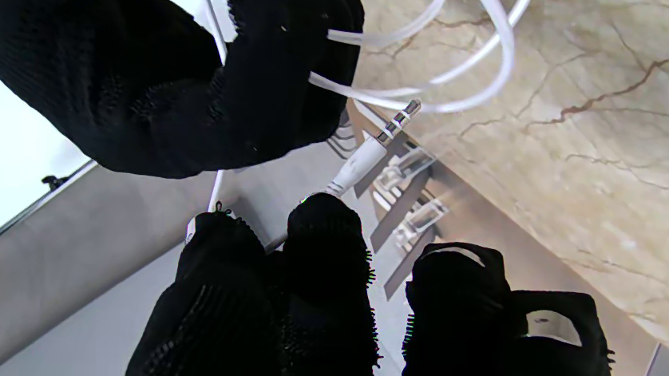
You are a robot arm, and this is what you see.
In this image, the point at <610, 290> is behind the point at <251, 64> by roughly 299mm.
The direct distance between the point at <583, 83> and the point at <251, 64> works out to 247mm.
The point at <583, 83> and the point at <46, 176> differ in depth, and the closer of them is the point at <583, 83>.
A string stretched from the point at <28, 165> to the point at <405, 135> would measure 873mm.
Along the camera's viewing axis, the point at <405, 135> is 735mm out.
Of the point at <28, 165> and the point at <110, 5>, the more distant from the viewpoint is the point at <28, 165>.
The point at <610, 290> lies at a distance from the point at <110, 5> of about 456mm.
